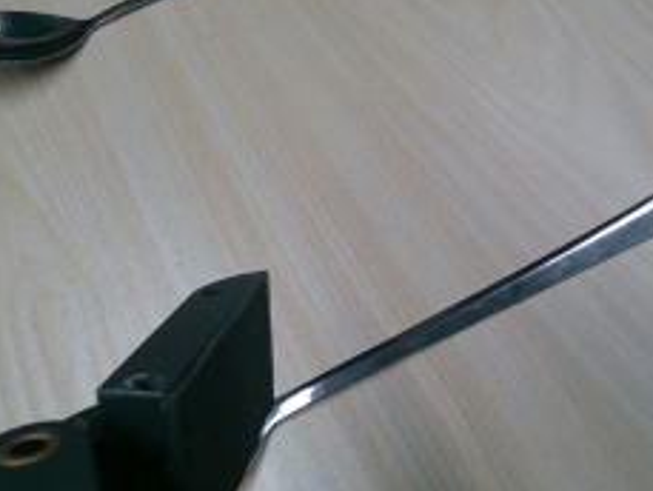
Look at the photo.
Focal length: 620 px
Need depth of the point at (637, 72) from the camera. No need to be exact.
approximately 0.19 m
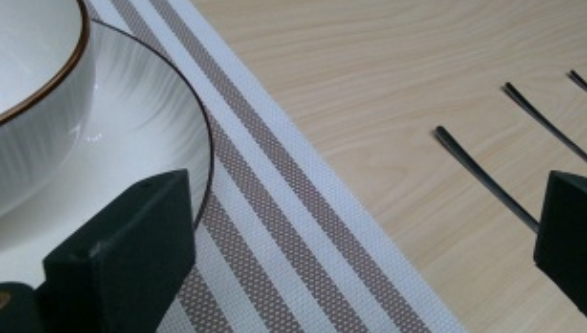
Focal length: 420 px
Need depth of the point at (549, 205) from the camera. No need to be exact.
approximately 0.09 m
